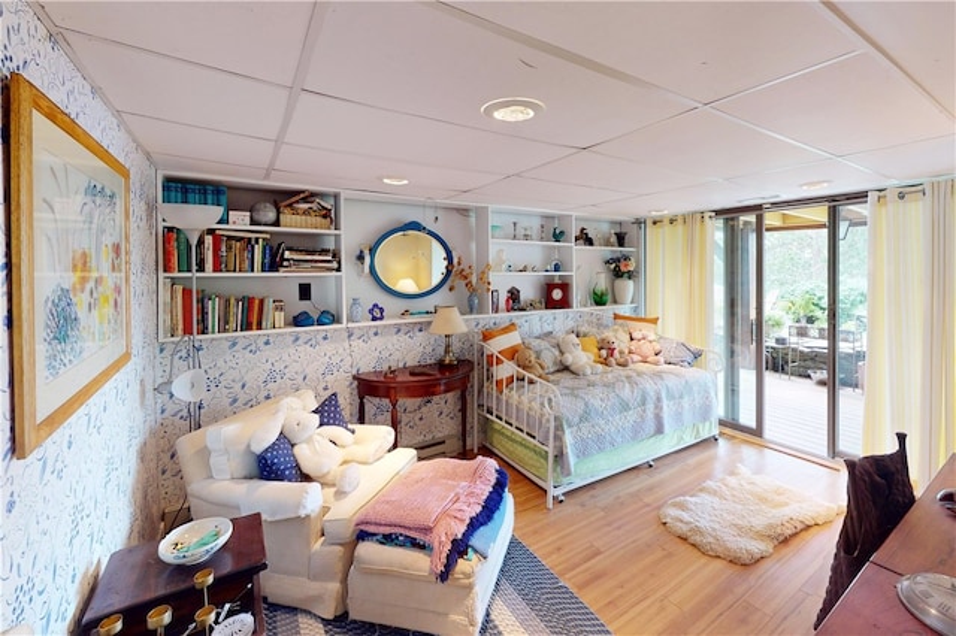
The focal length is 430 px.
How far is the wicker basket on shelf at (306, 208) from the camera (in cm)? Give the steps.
Endpoints: (278, 210), (334, 210)
Real size: about 38.9 cm
Apparent size = 334 - 278 = 56 px
Depth = focal length * real size / apparent size = 430 * 38.9 / 56 = 298.7 cm
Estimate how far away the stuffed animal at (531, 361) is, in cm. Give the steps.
Endpoints: (515, 352), (548, 378)
Real size: about 33.8 cm
Apparent size = sqrt((548 - 515)^2 + (378 - 352)^2) = 42 px
Depth = focal length * real size / apparent size = 430 * 33.8 / 42 = 346.0 cm
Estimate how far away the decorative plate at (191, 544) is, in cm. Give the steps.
Endpoints: (158, 556), (233, 524)
Real size: about 29.4 cm
Apparent size = sqrt((233 - 158)^2 + (556 - 524)^2) = 82 px
Depth = focal length * real size / apparent size = 430 * 29.4 / 82 = 154.2 cm
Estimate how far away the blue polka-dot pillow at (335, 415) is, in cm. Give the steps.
Endpoints: (335, 392), (352, 434)
Real size: about 27.1 cm
Apparent size = sqrt((352 - 335)^2 + (434 - 392)^2) = 45 px
Depth = focal length * real size / apparent size = 430 * 27.1 / 45 = 259.0 cm
